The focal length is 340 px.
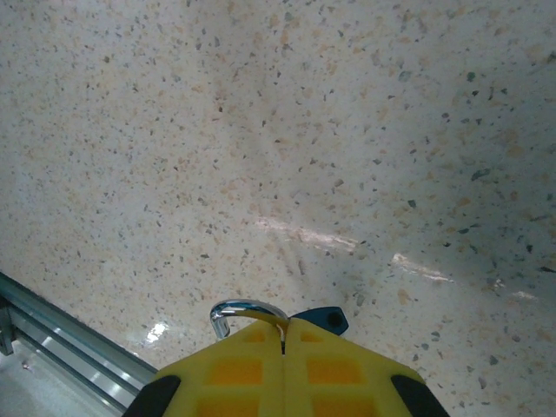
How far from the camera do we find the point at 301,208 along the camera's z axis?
133mm

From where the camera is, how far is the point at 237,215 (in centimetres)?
15.1

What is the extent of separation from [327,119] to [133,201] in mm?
123

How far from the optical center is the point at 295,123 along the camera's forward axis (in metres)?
0.12

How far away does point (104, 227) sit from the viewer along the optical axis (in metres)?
0.21

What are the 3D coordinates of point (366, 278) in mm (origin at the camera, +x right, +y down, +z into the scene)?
(32, 25, 126)

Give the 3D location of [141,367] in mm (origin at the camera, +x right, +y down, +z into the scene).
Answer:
(-96, 108, 234)

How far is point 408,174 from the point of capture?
0.11 metres

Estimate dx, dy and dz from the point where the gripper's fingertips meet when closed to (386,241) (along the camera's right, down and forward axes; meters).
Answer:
(0.036, -0.024, 0.026)

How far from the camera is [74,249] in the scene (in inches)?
9.42

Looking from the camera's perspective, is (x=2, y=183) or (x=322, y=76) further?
(x=2, y=183)

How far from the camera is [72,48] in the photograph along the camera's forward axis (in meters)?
0.18

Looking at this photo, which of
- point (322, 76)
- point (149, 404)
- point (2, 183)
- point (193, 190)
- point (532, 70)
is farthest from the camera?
point (2, 183)

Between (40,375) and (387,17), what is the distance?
427mm

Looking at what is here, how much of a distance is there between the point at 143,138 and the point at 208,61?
5.6 centimetres

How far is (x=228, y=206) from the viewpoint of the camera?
15.3cm

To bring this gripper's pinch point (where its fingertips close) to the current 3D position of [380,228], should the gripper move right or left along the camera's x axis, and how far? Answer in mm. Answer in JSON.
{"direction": "right", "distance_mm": 34}

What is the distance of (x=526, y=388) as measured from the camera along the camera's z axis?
0.11 metres

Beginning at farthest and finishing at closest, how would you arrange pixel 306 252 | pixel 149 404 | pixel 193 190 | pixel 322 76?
pixel 193 190 → pixel 306 252 → pixel 322 76 → pixel 149 404

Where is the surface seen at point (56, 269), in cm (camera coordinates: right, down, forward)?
(-17.4, 4.5, 26.3)

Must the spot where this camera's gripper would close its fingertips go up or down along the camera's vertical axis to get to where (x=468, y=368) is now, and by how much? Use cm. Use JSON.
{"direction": "down", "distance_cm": 1.9}

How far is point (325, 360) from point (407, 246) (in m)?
0.06

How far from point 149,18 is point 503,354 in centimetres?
18.8

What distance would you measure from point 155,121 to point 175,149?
0.02 meters

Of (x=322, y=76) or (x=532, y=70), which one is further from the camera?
(x=322, y=76)

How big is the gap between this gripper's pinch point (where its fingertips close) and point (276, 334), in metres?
0.01

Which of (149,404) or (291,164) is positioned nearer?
(149,404)
